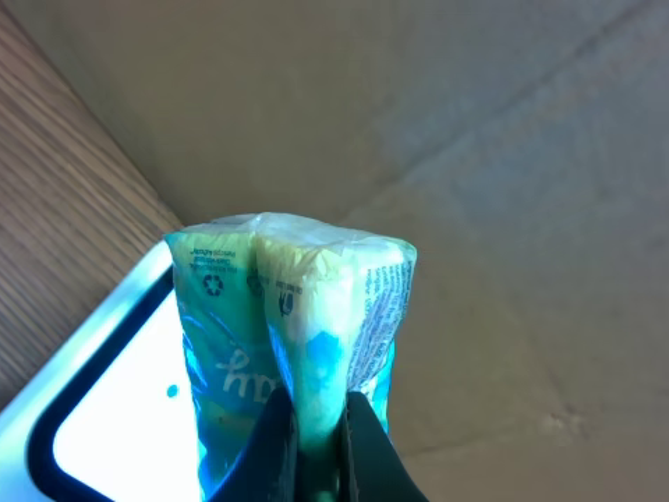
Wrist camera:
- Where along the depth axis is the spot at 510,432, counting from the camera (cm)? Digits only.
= 23.2
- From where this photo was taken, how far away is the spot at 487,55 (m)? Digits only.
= 0.166
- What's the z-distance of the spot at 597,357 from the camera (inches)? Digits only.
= 7.7
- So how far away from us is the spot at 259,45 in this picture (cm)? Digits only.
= 20.6
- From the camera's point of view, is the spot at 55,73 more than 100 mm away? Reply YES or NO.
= YES
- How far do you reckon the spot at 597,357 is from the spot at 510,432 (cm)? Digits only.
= 6.5
